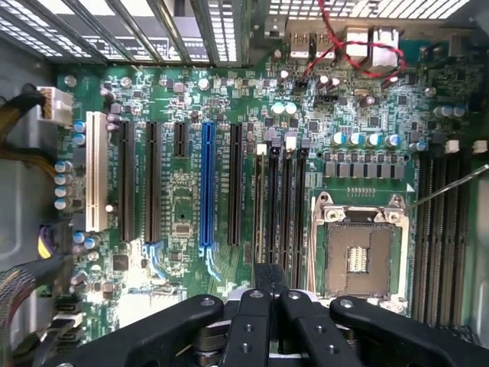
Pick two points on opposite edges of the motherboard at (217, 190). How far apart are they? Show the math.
Real size: about 30.3 cm
Opposite edges: (56, 201), (463, 174)
Size in the image = sqrt((463 - 56)^2 + (201 - 174)^2) = 408 px
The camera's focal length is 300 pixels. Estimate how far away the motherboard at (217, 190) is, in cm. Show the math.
Depth = focal length * real size / size in the image = 300 * 30.3 / 408 = 22.3 cm
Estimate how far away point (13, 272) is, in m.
0.16
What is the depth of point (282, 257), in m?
0.23
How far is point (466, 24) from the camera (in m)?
0.19
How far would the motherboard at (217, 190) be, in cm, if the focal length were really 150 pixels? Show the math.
Depth = focal length * real size / size in the image = 150 * 30.3 / 408 = 11.1 cm
